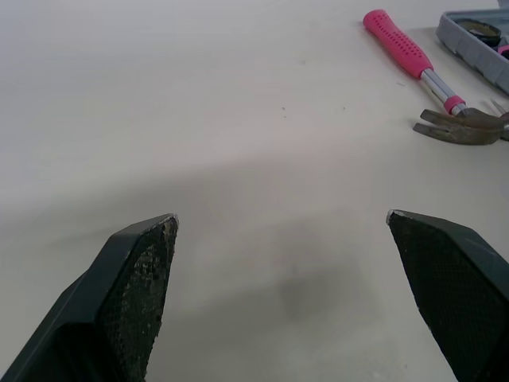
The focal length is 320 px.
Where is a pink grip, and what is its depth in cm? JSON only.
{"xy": [402, 48], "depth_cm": 24.9}
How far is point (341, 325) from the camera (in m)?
0.119
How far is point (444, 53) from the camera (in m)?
0.265
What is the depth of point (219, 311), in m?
0.117
